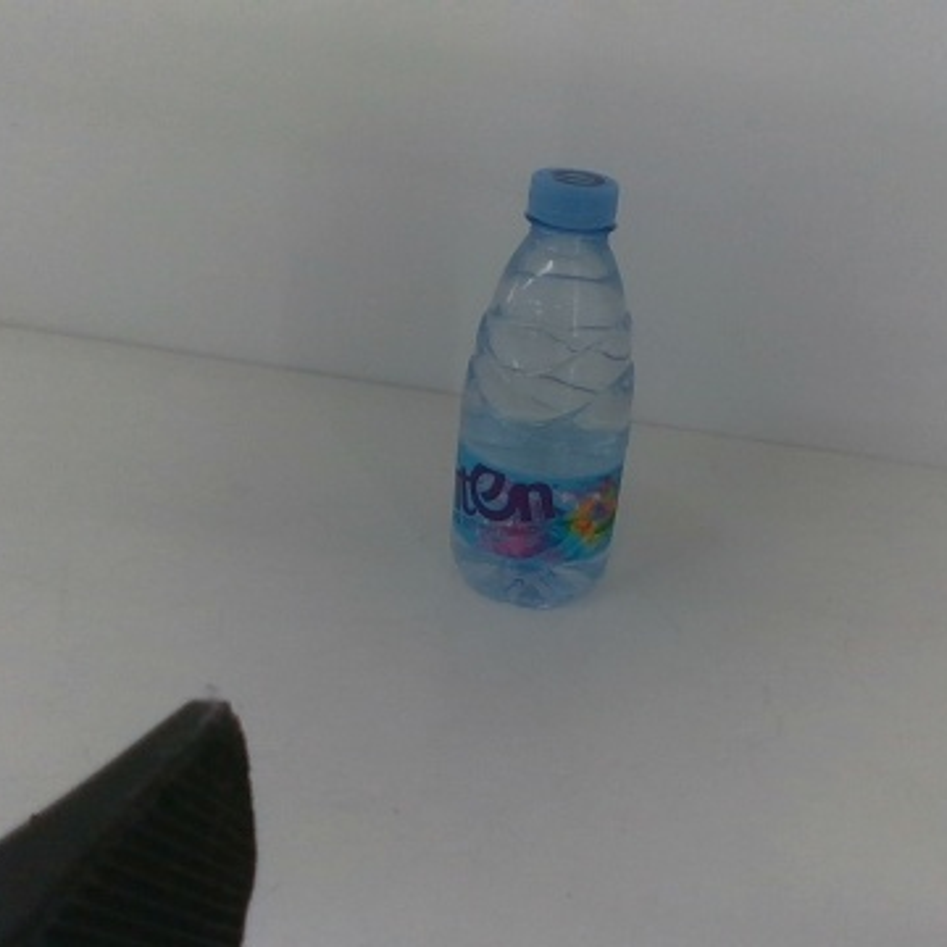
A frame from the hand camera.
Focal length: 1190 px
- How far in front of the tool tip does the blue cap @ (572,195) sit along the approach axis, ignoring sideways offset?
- Around 0.306 m.
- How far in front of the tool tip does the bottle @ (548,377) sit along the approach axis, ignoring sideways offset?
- Around 0.308 m.
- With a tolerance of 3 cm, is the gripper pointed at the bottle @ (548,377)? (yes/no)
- No.
